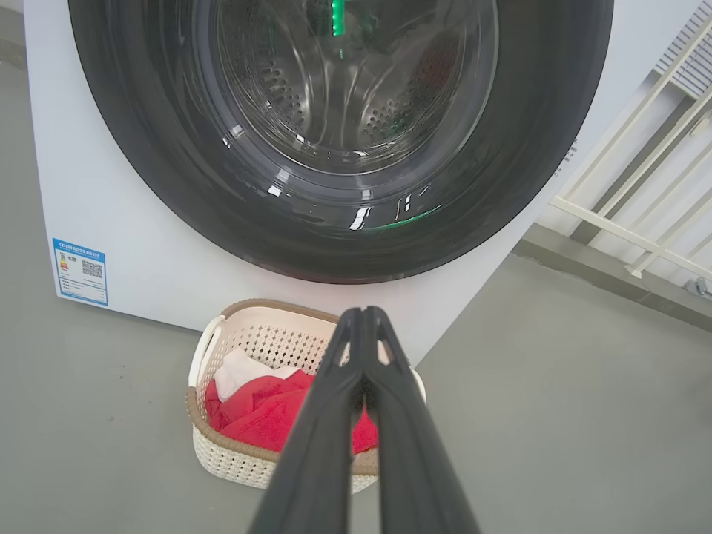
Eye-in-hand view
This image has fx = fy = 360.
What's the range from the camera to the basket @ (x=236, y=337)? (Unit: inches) 21.2 inches
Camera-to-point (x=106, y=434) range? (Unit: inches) 17.0 inches
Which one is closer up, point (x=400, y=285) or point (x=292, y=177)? point (x=292, y=177)
